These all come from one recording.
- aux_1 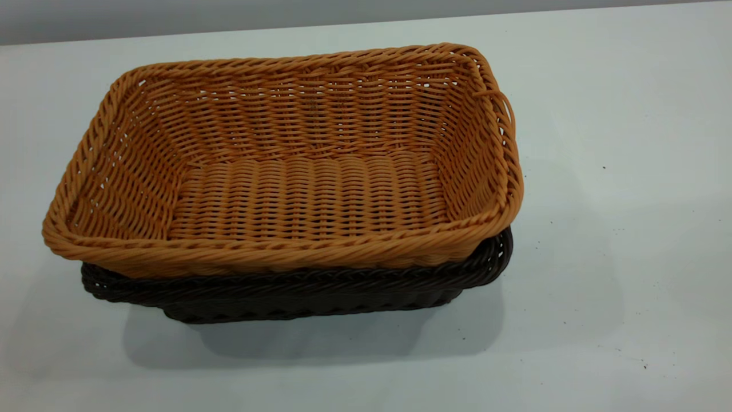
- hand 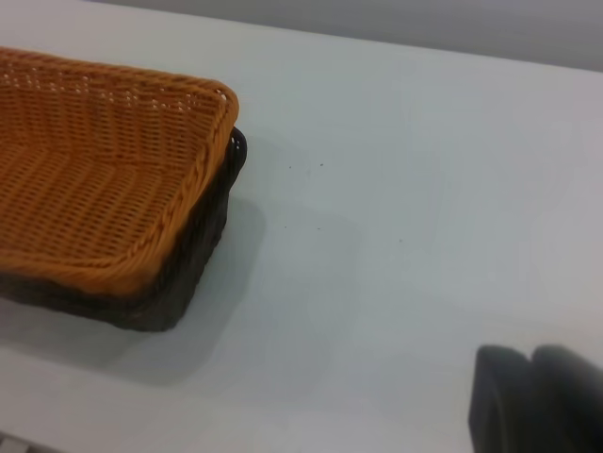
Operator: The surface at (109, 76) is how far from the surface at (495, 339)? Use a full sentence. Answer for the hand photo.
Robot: The straight-line distance between the surface at (495, 339) and the surface at (109, 76) is 35.7 centimetres.
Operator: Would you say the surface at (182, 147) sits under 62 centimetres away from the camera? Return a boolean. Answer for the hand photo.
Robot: true
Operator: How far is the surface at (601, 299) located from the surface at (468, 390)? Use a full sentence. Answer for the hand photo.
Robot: A string stretched from the surface at (601, 299) to the surface at (468, 390) would measure 12.7 centimetres.
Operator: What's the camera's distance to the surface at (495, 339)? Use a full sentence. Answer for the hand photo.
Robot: Along the camera's viewing axis, the surface at (495, 339) is 39.6 centimetres out.
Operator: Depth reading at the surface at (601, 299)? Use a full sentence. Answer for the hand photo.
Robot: The estimated depth of the surface at (601, 299) from the camera is 41.5 centimetres.
